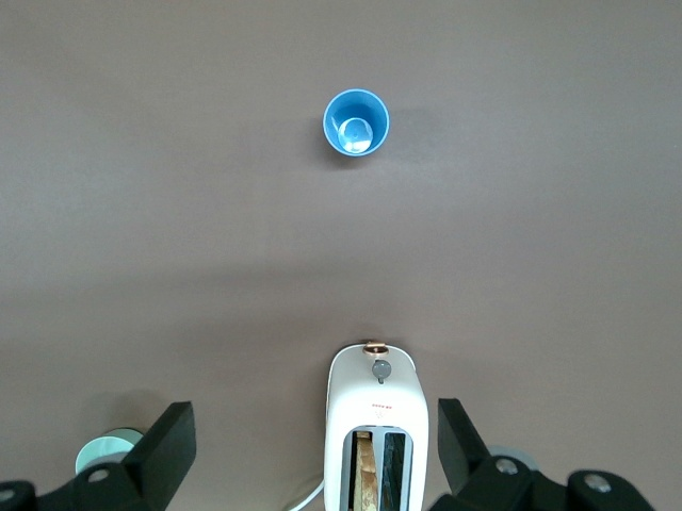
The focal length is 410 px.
- From the camera, how far is the point at (x=5, y=181)? Answer in a sentence.
- The range from the camera to the point at (x=5, y=181) is 65.0 cm.
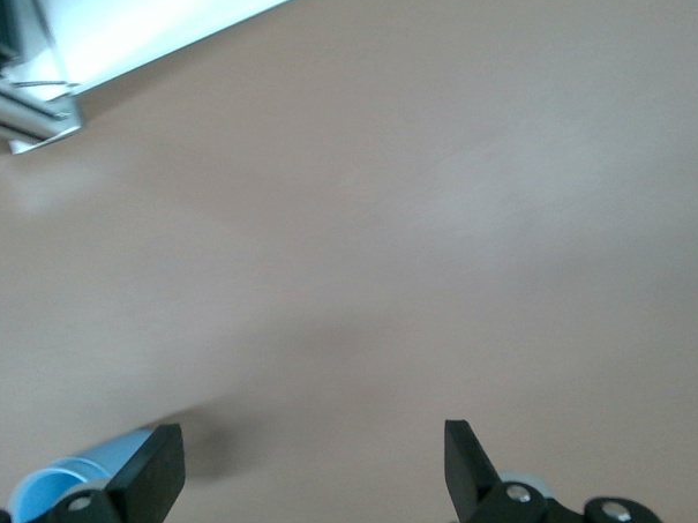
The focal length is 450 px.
- From the camera, how far is the point at (x=519, y=446)? Answer in a sentence.
- The range from the camera to the point at (x=519, y=446) is 45.2 cm.
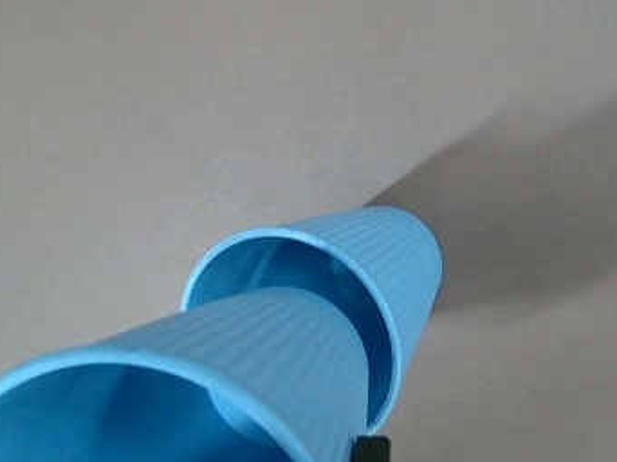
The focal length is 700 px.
- From the camera, how far is the point at (x=143, y=132)? Answer in a sentence.
- The range from the camera to the point at (x=143, y=132) is 37.6 cm.
